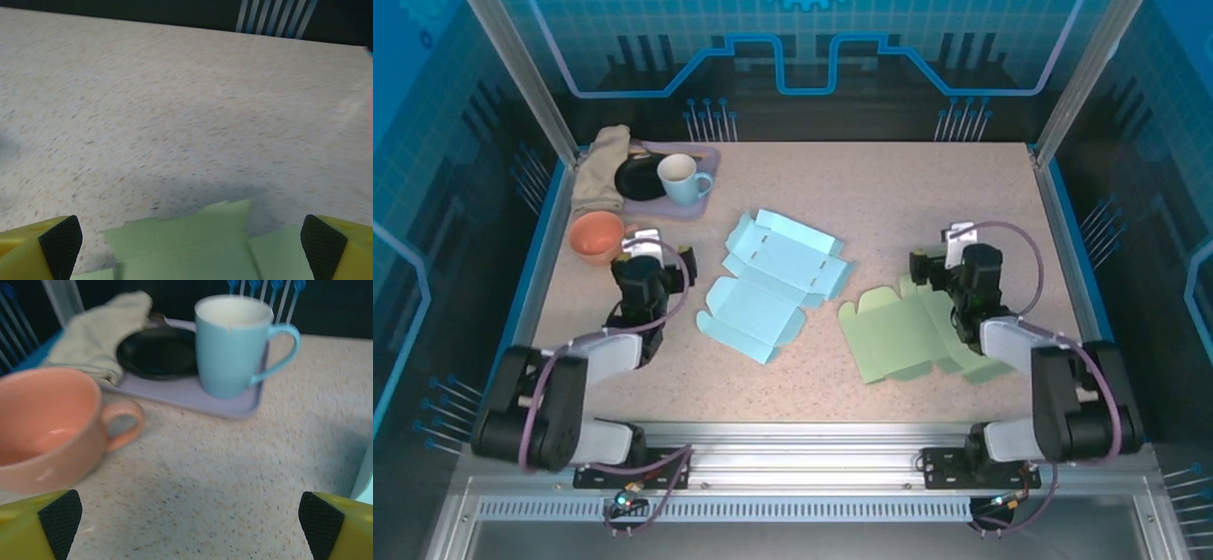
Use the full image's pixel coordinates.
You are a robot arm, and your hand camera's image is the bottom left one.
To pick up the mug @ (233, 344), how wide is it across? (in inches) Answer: roughly 4.4 in
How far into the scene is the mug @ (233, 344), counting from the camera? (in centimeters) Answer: It's 23.0 cm away.
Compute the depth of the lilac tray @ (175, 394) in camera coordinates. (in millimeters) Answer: The depth is 308 mm.
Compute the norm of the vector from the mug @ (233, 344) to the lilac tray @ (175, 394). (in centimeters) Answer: Straight line: 10.9 cm.
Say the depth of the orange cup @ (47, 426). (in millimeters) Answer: Its depth is about 230 mm.
